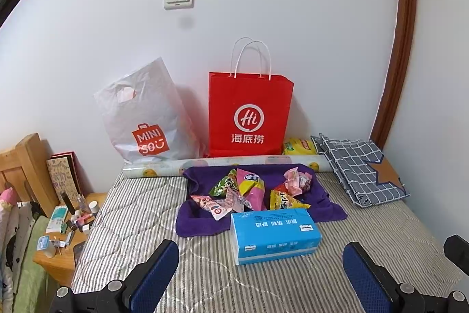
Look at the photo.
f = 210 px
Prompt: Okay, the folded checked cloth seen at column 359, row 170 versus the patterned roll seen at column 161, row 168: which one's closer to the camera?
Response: The patterned roll.

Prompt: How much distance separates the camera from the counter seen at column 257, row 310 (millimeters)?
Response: 291mm.

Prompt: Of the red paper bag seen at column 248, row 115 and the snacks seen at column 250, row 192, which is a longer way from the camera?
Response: The red paper bag.

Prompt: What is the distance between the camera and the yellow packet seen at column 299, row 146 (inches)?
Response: 28.2in.

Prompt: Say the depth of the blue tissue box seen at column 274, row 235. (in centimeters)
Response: 35.5cm.

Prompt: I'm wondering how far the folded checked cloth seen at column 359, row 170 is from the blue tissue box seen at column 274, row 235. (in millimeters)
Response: 441mm.

